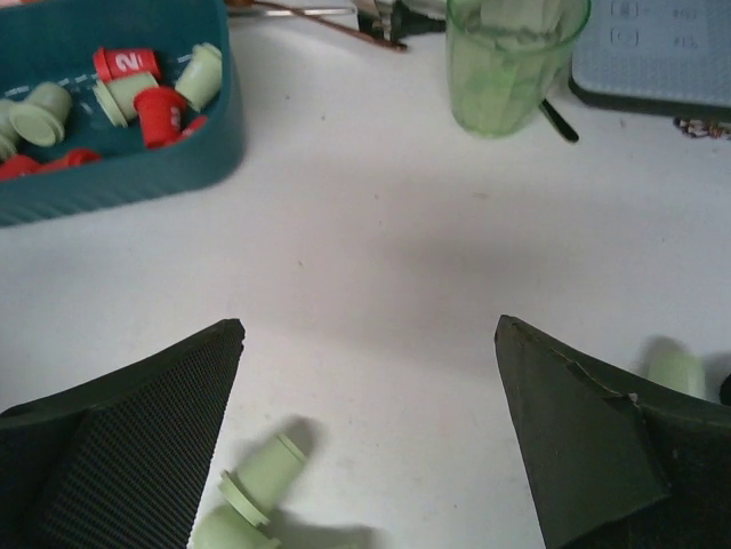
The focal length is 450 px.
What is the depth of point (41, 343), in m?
0.30
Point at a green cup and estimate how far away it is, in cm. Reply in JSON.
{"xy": [39, 117], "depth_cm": 33.5}
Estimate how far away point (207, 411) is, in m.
0.12
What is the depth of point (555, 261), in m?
0.29
